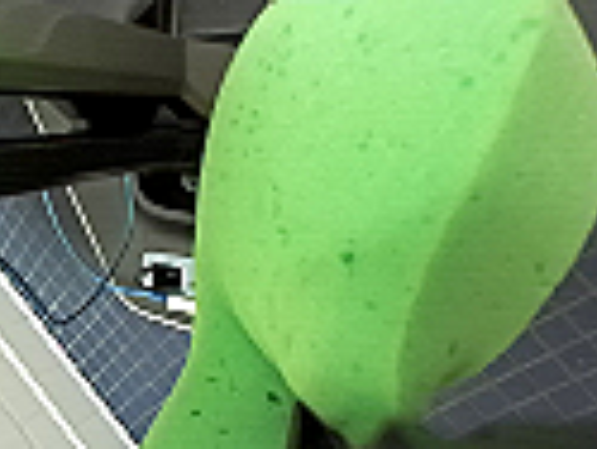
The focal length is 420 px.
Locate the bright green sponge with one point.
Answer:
[389,217]

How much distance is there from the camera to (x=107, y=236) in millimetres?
509

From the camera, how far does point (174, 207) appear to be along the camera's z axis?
44.9 centimetres

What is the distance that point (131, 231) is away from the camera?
0.486 m

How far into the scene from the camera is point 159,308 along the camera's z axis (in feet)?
1.571

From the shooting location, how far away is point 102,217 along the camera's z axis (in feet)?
1.659

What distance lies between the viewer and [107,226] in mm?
506

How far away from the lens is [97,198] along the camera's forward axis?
50.2 centimetres

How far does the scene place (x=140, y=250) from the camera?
0.492 metres
